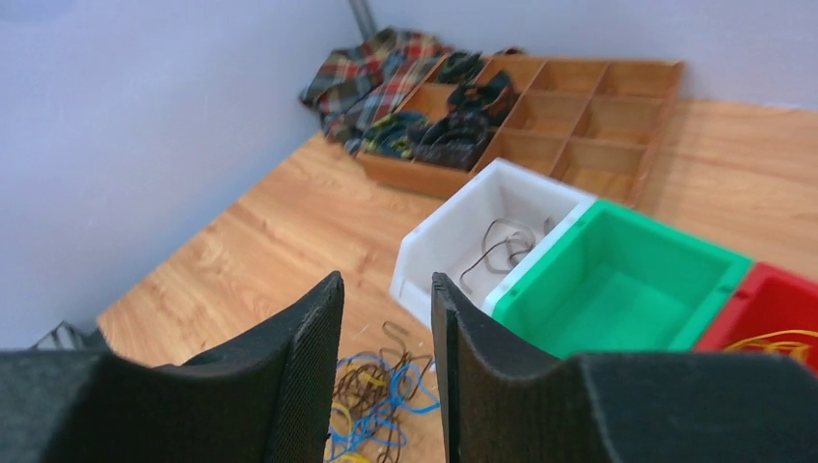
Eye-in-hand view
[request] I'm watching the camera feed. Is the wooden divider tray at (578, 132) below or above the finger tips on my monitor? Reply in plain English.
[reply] In the frame, the wooden divider tray at (578, 132) is above the finger tips.
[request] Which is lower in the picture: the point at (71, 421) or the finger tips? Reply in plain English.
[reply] In the picture, the point at (71, 421) appears lower than the finger tips.
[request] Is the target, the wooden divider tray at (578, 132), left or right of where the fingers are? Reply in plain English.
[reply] Pretty sure it's right.
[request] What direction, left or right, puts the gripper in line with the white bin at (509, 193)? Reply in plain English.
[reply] The white bin at (509, 193)? right.
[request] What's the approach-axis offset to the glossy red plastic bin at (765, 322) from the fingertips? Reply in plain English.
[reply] Estimated 6.0 cm.
